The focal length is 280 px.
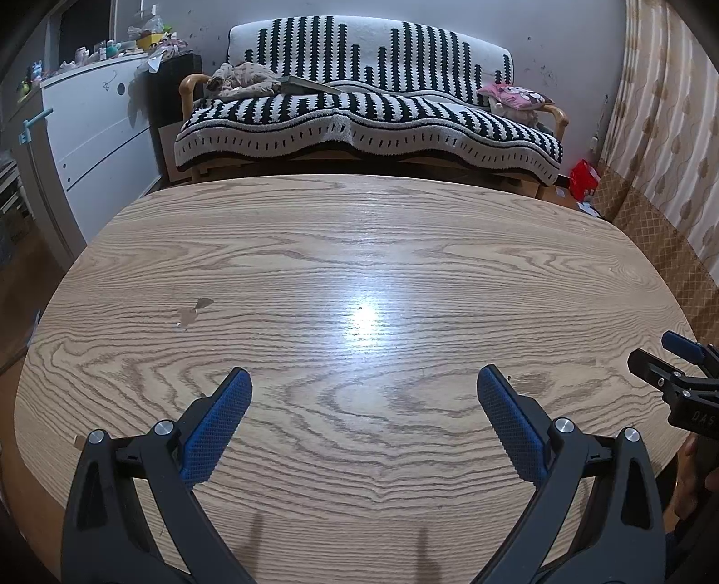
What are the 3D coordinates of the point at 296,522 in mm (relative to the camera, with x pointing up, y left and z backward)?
(-147, 41, -129)

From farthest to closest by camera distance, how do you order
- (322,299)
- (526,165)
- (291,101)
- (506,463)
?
(526,165)
(291,101)
(322,299)
(506,463)

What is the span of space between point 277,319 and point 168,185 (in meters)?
1.621

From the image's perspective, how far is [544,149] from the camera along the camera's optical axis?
0.896 m

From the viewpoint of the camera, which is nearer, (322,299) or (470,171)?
(322,299)

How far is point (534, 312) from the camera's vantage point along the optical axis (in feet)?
0.862

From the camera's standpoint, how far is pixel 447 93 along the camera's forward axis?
113.7 cm

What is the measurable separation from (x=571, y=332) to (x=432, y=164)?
2.882ft

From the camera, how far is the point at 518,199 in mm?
453

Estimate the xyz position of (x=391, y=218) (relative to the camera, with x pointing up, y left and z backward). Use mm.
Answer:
(98, -42, -358)

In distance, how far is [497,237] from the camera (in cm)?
35.2

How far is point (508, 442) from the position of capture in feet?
0.243

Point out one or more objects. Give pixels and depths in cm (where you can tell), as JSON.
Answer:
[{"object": "pink cushion", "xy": [515, 96], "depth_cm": 94.9}, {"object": "black-and-white striped sofa", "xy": [369, 118], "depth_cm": 82.1}, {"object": "red bag", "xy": [584, 178], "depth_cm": 160.5}, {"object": "bare oval wooden table", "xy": [360, 251], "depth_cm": 30.7}, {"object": "white dresser", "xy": [97, 131]}]

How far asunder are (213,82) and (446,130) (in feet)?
3.103

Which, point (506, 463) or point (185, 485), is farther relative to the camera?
point (506, 463)

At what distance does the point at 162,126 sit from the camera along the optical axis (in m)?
1.065

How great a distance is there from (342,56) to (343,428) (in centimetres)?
152.1

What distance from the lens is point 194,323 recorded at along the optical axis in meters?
0.226
